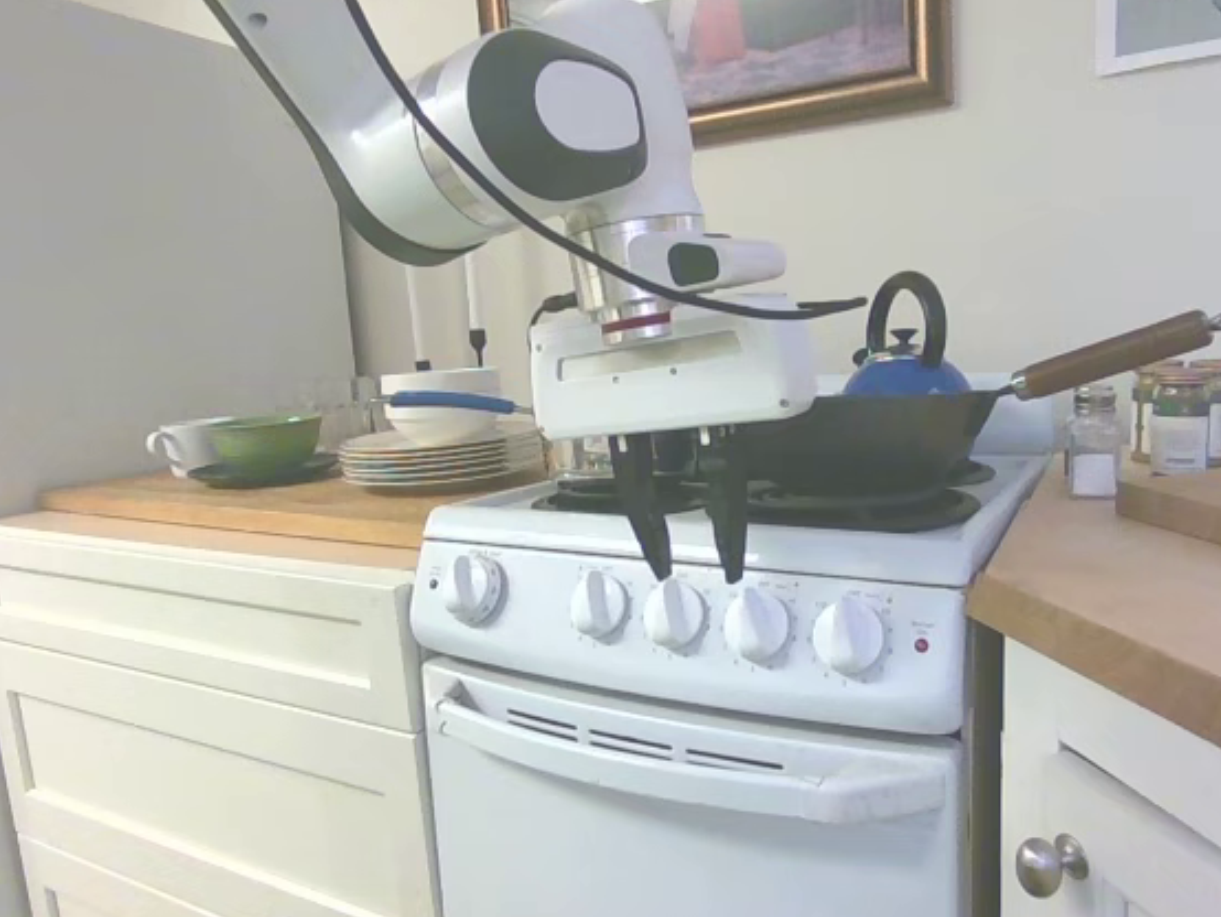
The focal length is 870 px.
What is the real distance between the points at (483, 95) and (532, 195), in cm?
5.0
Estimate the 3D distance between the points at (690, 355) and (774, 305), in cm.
6.2
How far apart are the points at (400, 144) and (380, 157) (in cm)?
2.0
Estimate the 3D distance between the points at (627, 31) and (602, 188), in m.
0.102
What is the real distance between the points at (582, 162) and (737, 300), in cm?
11.1
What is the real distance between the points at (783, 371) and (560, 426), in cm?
17.4
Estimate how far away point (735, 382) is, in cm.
50.5
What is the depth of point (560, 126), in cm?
43.0
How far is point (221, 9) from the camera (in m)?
0.443
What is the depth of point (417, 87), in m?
0.454
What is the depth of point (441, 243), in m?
0.499
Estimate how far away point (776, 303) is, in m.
0.494
